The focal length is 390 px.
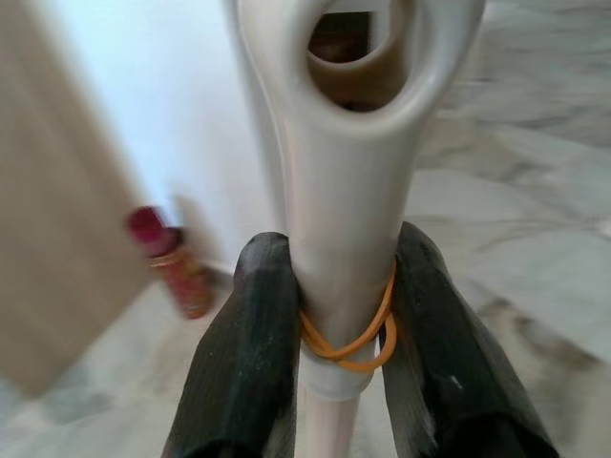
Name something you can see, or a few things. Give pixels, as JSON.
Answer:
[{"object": "broom handle", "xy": [349, 191]}, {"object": "orange rubber band", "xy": [349, 348]}]

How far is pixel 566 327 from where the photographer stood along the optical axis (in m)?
0.886

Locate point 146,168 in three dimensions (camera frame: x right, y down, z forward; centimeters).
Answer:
(-37.5, -13.7, 90.0)

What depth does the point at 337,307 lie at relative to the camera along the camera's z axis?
0.249ft

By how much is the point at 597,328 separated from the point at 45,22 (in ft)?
4.399

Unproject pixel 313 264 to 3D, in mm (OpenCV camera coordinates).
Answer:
(1, 7, 71)

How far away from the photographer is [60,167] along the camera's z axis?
83.4cm

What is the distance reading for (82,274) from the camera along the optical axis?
933mm

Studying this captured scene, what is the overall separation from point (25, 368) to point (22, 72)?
2.081ft

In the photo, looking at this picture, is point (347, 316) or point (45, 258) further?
point (45, 258)

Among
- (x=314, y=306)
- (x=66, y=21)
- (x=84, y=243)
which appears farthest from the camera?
(x=84, y=243)

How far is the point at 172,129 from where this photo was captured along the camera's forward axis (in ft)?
2.574

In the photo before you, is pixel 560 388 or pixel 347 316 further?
pixel 560 388

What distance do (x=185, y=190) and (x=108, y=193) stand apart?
20.7 cm

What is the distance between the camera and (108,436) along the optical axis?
82.7 centimetres

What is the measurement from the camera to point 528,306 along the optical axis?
0.930 meters

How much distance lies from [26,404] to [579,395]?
1223 millimetres

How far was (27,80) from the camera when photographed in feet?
2.552
